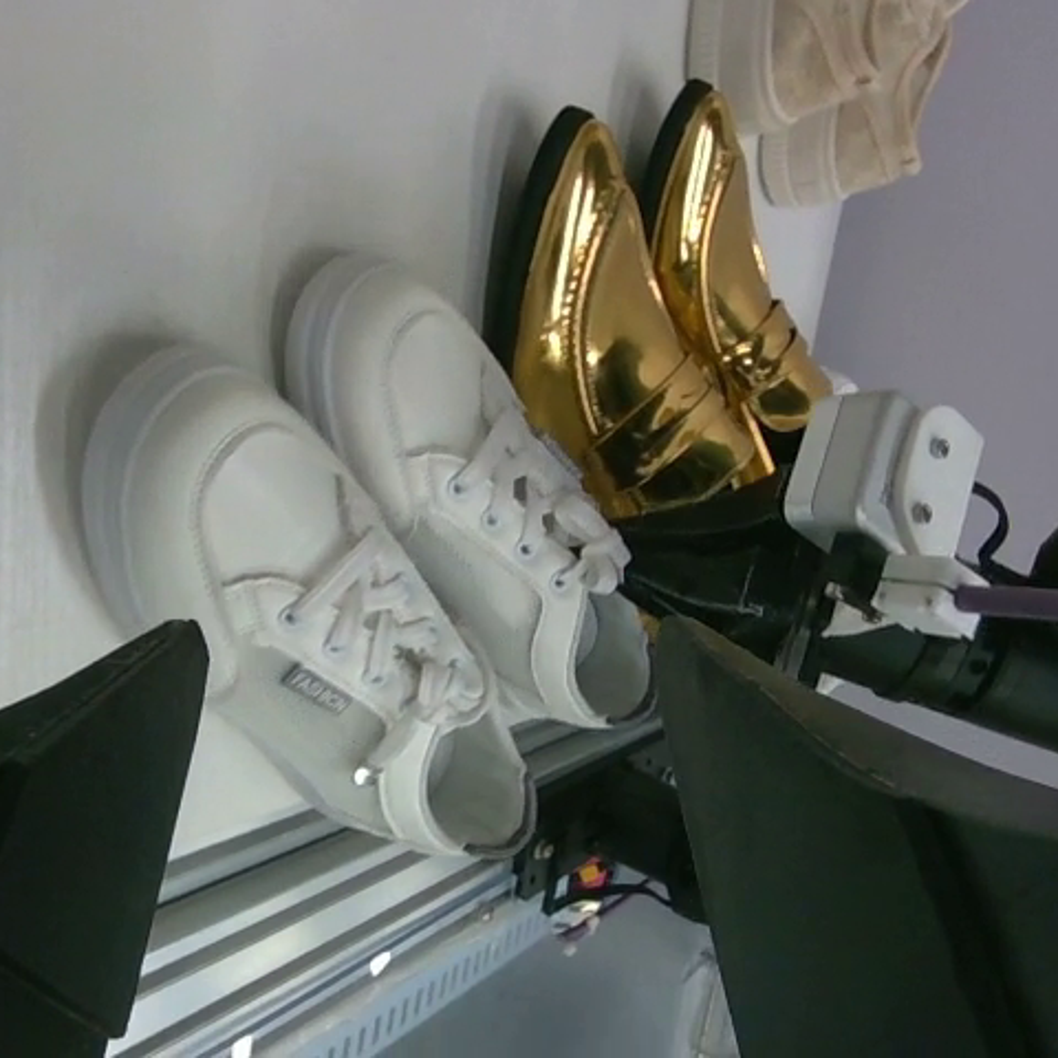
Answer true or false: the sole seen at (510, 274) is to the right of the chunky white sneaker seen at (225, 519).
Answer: true
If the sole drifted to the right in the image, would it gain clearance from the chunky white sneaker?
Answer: yes
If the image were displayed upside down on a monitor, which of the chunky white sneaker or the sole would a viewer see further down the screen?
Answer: the sole
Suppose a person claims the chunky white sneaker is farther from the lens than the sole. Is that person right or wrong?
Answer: wrong
